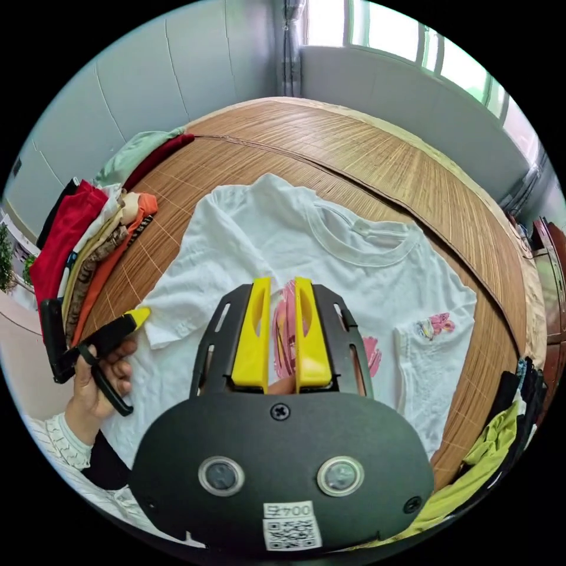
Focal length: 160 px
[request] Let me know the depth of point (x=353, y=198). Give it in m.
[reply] 0.26
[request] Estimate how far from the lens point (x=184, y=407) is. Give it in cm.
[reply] 4
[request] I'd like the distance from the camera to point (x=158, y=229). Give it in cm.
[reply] 26
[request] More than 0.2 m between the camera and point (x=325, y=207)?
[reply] yep
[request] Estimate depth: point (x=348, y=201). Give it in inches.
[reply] 10
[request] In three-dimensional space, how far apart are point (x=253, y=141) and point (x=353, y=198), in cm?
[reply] 34
